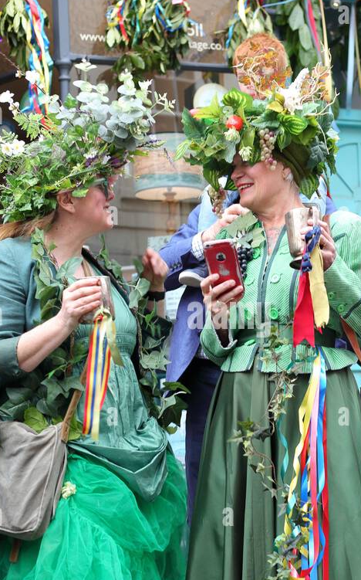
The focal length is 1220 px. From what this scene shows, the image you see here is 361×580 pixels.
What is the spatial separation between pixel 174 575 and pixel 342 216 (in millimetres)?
1320

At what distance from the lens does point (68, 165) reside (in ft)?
12.9

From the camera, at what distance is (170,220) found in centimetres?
811

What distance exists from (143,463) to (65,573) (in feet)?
1.57

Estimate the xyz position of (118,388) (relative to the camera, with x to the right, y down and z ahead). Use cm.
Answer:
(-20, 32, 394)

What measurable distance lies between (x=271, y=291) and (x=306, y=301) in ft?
0.72

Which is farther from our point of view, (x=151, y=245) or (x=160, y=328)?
(x=151, y=245)

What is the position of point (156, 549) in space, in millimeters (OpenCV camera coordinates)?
(-77, 818, 3811)

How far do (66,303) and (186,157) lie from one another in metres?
0.73

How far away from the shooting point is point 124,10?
777 cm

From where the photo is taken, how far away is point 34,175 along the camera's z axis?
395cm

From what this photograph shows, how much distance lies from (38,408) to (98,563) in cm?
54

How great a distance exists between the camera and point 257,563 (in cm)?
381

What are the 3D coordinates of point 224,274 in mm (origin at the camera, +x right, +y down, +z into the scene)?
(139, -49, 3884)

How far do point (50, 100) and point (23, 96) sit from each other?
4.25m

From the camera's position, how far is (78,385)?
12.5 ft

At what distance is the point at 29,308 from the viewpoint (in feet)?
12.7

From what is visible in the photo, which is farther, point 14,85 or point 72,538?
point 14,85

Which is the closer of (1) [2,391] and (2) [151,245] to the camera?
(1) [2,391]

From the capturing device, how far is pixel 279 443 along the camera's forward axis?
3.88 meters

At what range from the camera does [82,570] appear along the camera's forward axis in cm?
355
